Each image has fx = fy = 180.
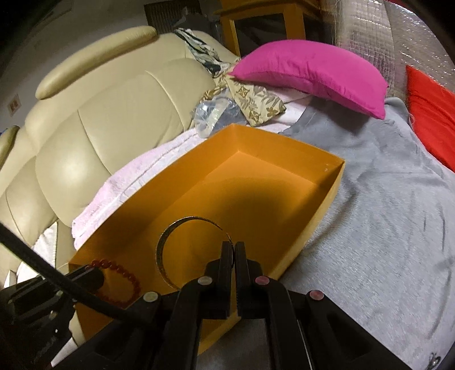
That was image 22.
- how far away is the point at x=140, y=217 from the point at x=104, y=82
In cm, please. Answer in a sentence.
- The segment joining the point at x=104, y=82 and the point at x=140, y=217 has a length of 48.2 centimetres.
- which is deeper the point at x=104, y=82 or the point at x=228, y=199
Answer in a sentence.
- Checking the point at x=104, y=82 against the point at x=228, y=199, the farther from the camera turns out to be the point at x=104, y=82.
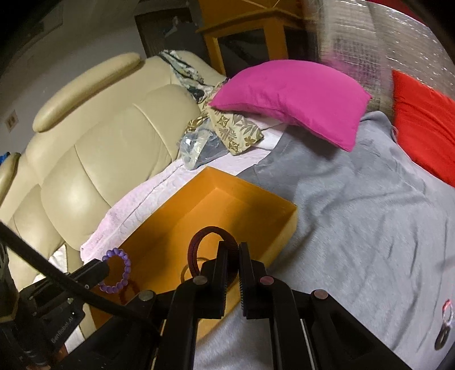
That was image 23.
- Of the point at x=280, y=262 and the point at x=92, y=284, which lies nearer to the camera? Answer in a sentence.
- Looking at the point at x=280, y=262 and the point at x=92, y=284, what sits nearer the lens is the point at x=92, y=284.
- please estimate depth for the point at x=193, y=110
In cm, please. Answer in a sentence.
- The camera sees the point at x=193, y=110 at a depth of 55.4 centimetres.
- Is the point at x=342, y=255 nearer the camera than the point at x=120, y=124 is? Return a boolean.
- True
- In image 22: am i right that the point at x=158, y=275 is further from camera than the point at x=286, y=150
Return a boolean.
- False
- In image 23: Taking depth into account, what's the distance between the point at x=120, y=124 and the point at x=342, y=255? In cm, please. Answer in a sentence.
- The distance of the point at x=120, y=124 from the point at x=342, y=255 is about 63.1 centimetres.
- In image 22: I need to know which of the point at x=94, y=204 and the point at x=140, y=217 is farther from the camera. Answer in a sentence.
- Of the point at x=94, y=204 and the point at x=140, y=217, the camera is farther from the point at x=94, y=204.
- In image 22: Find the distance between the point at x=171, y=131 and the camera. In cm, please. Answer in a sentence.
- The range from the camera to the point at x=171, y=131 is 43.9 centimetres.
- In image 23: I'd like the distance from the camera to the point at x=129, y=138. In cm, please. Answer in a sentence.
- The camera sees the point at x=129, y=138 at a depth of 43.4 centimetres.
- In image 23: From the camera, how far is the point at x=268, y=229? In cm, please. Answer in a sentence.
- The estimated depth of the point at x=268, y=229 from the camera is 28.1 centimetres.
